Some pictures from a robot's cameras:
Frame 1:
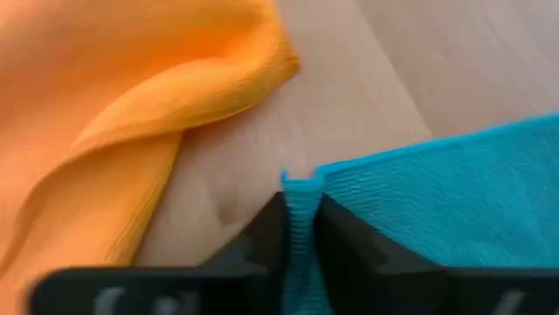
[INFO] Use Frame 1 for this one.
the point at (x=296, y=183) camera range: 9.6 cm.
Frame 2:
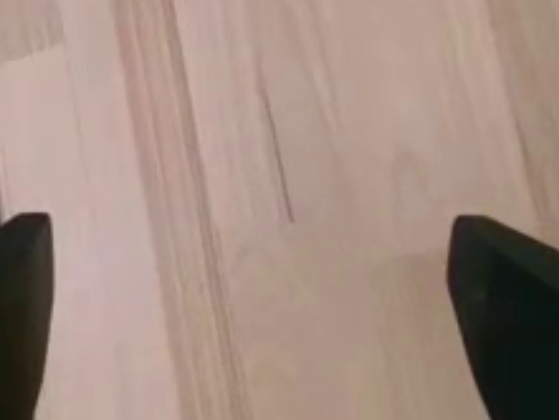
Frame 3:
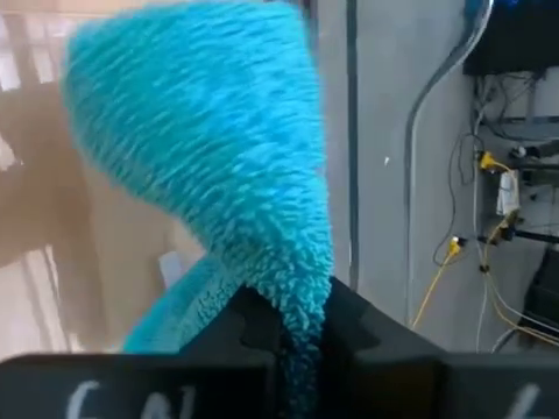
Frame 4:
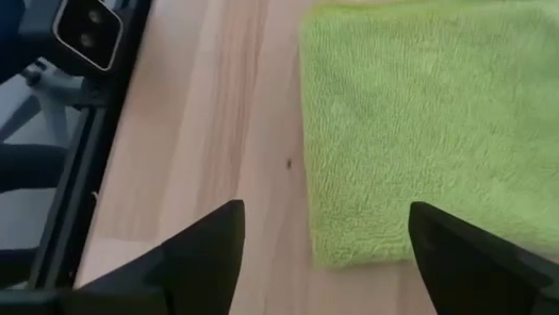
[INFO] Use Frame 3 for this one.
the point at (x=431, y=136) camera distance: 226.6 cm.
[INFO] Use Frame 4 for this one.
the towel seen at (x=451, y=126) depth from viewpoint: 18.6 cm.
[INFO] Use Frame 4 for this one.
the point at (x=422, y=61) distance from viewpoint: 20.0 cm.
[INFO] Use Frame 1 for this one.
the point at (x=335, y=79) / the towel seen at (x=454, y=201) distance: 6.2 cm.
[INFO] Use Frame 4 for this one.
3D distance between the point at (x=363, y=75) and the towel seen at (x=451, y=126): 5.8 cm.
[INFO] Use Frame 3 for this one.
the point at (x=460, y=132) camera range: 255.2 cm.
